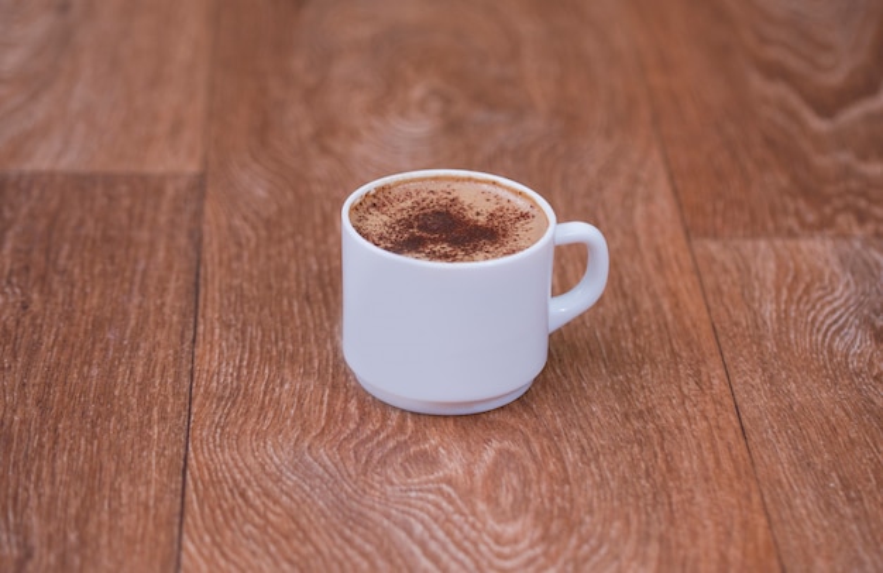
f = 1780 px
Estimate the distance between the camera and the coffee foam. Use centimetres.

66.6cm

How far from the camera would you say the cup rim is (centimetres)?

69.3cm

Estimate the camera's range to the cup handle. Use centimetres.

68.3cm

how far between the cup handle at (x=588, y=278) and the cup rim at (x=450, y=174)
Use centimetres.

6.8cm

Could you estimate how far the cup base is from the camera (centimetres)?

66.1cm

